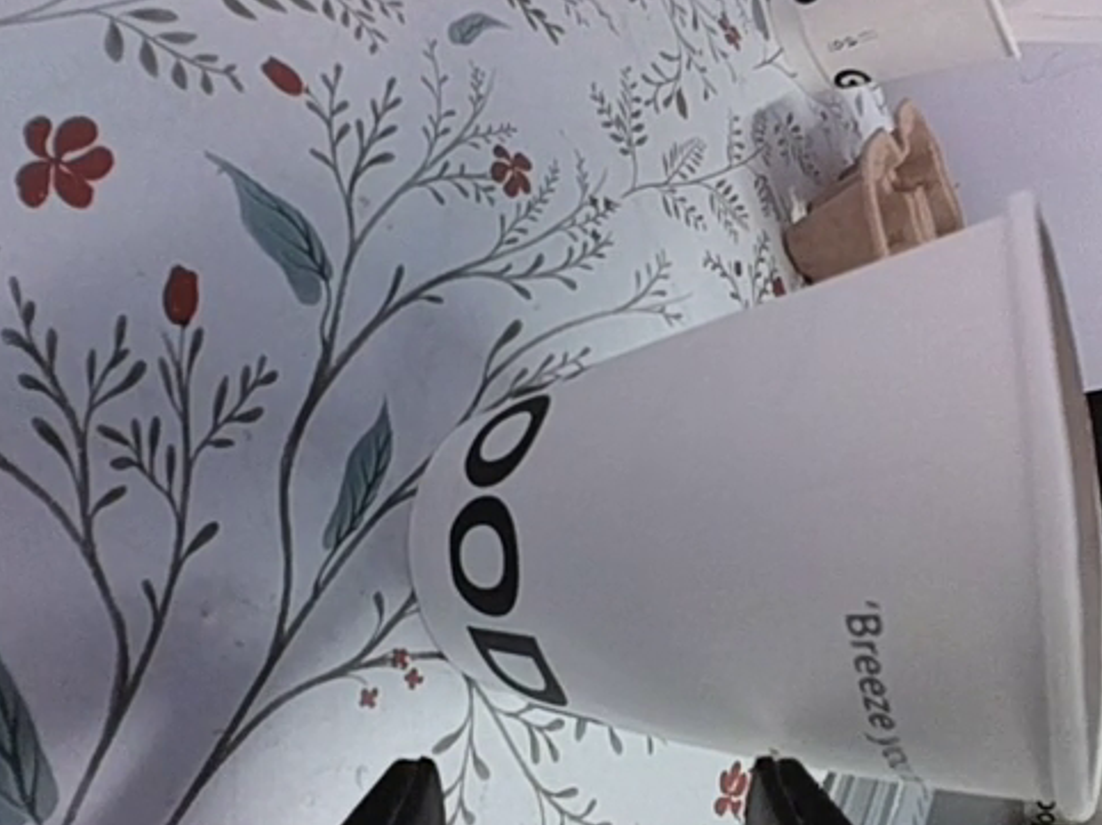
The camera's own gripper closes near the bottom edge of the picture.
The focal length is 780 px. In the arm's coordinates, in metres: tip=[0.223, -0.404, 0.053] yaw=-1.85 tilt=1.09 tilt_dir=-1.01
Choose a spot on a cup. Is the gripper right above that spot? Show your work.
Cup: at (796, 531)
Where the gripper would land: (369, 745)
Error right in the image ≈ -0.003 m
Error up in the image ≈ 0.032 m
Image right, in the arm's axes = (cos(yaw), sin(yaw)) = (cos(-1.85), sin(-1.85)) = (-0.276, -0.961)
Image up, in the arm's axes = (-sin(yaw), cos(yaw)) = (0.961, -0.276)
Move = error right × image right + error up × image up = -0.003 × (-0.276, -0.961) + 0.032 × (0.961, -0.276) = (0.032, -0.006) m
Target = tip + move = (0.223, -0.404) + (0.032, -0.006) = (0.255, -0.410) m
Distance to move = √(0.032² + (-0.006)²) = 0.033 m
Lined up (within 0.02 m)? 0.033 ≥ 0.02, so no
